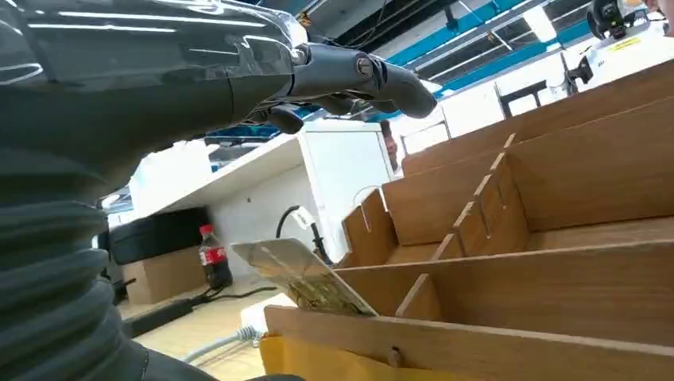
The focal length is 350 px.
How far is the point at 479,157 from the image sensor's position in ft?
0.73

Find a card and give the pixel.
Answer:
[300,274]

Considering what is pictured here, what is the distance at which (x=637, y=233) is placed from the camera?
15.7cm

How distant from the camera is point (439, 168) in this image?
0.801 feet
